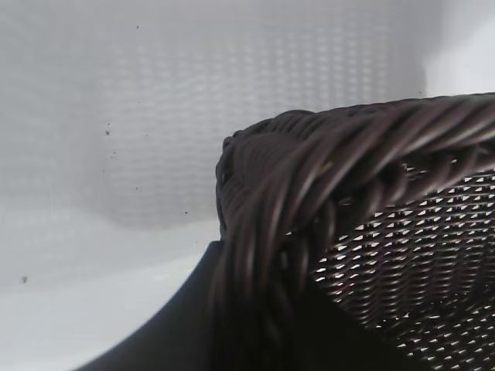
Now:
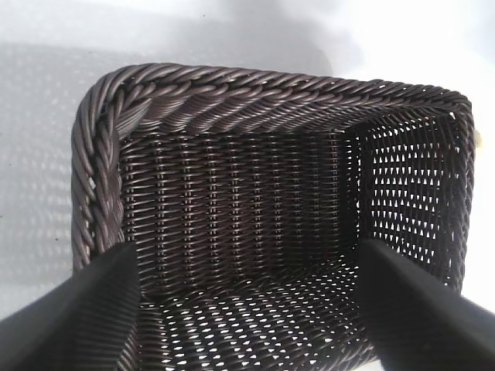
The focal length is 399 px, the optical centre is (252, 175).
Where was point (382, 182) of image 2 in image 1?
out of view
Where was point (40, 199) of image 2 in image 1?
[168, 169]
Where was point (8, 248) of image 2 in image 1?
[137, 217]
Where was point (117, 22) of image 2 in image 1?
out of view
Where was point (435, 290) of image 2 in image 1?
on the gripper
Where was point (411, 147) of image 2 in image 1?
out of view
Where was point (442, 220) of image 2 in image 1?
out of view
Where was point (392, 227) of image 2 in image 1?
out of view
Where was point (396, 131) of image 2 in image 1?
out of view
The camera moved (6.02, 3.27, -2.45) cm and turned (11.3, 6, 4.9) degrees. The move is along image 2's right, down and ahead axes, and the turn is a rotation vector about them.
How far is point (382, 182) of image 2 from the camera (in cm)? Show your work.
In image 1: out of view, so can't triangulate
Estimated depth ≈ 35.4 cm
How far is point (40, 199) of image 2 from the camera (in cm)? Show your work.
In image 1: (168, 169)
Lens distortion: small
Without the rotation = (168, 169) rotated by (-11.3, -6, -4.9) degrees = (124, 259)
Shift in x = 124 − 40 = 84 px
Pixels from centre = 124 − 252 = -128 px
Depth = (focal length × move right − pixels from centre × move ahead) ÷ shift = (399 × 6.02 − (-128) × (-2.45)) ÷ 84 = (2401.98 − 313.6) ÷ 84 = 2088.38 ÷ 84 = 24.9 cm
